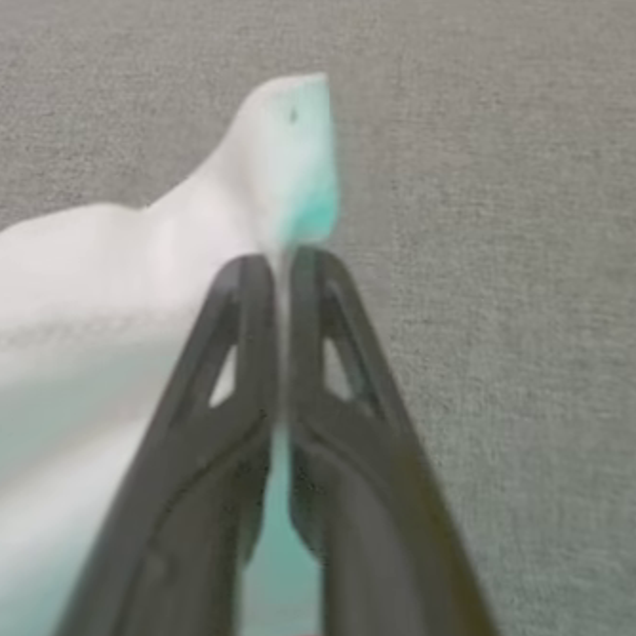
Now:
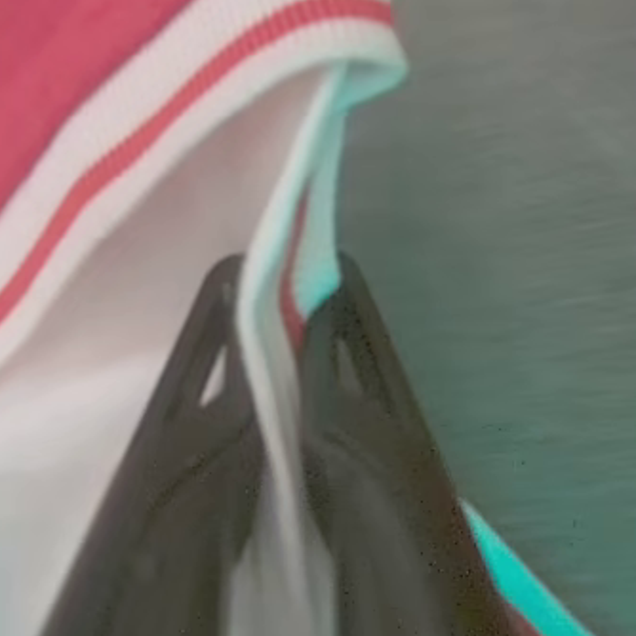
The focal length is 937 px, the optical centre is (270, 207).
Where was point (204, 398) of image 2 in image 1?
on the gripper
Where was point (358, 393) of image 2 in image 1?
on the gripper
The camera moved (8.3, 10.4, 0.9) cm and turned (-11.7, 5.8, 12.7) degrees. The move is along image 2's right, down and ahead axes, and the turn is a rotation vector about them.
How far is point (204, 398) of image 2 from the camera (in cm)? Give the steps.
In image 1: it moves with the camera, so can't triangulate
Depth by eye ≈ 8.8 cm
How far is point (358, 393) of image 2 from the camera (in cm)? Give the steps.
In image 1: it moves with the camera, so can't triangulate
Depth by eye ≈ 8.5 cm
